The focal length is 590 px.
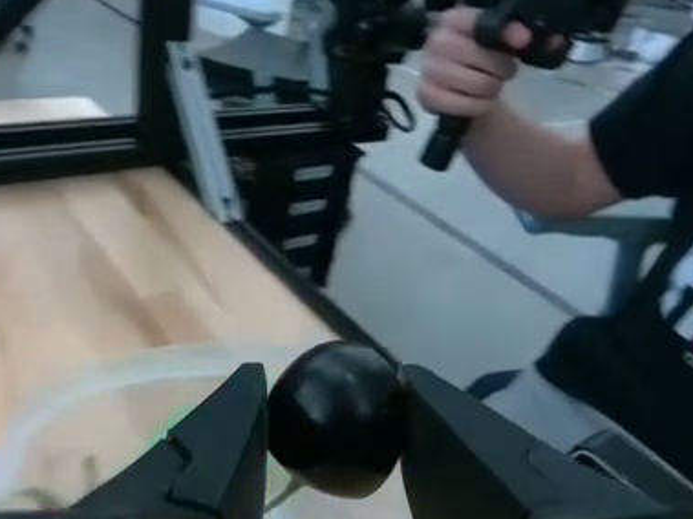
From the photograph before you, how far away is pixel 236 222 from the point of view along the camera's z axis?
0.46m

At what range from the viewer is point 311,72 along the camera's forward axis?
0.67 m

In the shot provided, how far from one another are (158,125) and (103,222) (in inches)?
4.89

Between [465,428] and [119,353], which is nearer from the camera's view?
[465,428]

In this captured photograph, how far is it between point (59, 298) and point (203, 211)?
15.7cm

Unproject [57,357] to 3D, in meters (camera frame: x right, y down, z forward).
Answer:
(-0.154, 0.052, 0.298)

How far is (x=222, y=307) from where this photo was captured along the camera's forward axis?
0.37m

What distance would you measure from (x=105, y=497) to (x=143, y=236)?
1.256 feet

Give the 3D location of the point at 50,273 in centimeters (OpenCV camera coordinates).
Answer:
(-18.8, 0.8, 35.6)

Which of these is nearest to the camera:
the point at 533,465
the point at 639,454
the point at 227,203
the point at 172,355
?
the point at 533,465

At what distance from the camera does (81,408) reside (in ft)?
0.90

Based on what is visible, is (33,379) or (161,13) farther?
(161,13)

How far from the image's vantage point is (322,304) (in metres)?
0.39

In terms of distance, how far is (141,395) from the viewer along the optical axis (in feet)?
0.95

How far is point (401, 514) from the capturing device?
0.912ft

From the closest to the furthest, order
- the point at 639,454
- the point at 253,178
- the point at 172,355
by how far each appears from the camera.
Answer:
the point at 639,454, the point at 172,355, the point at 253,178

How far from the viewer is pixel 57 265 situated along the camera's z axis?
36.6cm

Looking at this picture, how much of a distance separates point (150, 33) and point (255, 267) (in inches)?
8.63

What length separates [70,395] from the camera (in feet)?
0.91

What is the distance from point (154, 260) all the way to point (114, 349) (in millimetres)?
97

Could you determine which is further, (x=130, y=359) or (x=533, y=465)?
(x=130, y=359)

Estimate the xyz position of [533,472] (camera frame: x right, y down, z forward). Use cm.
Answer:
(2.1, 2.4, 6.8)
